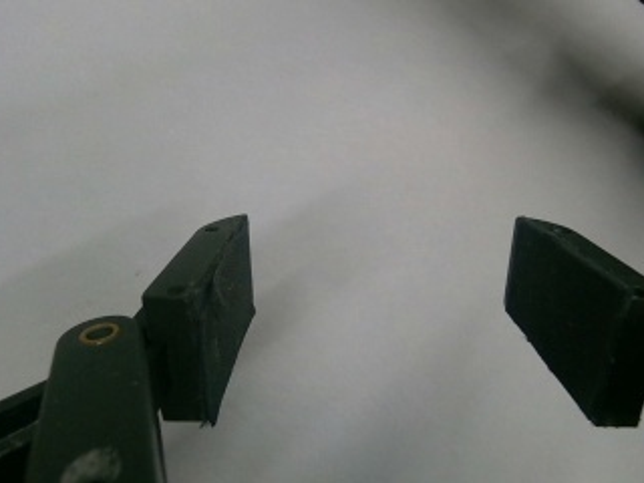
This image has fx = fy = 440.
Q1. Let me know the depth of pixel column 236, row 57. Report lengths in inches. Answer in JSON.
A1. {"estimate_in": 6.9}

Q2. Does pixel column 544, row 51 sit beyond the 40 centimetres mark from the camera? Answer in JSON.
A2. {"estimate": false}

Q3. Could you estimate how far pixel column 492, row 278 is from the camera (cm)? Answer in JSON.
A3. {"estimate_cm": 17.5}

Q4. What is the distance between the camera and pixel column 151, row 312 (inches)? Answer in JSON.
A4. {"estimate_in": 2.7}

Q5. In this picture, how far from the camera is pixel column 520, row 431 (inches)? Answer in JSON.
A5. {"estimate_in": 6.0}

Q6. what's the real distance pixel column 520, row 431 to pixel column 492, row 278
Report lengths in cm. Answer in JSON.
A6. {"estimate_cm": 5.7}

